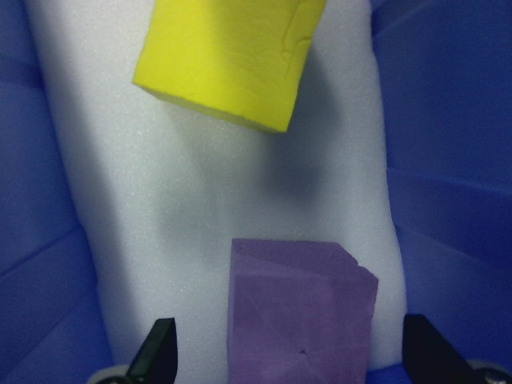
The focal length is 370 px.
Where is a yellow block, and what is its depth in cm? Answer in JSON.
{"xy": [228, 60], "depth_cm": 13.3}
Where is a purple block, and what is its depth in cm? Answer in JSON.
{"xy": [300, 313], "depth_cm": 15.1}
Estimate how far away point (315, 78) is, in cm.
19.8
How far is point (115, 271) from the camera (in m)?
0.20
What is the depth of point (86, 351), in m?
0.18
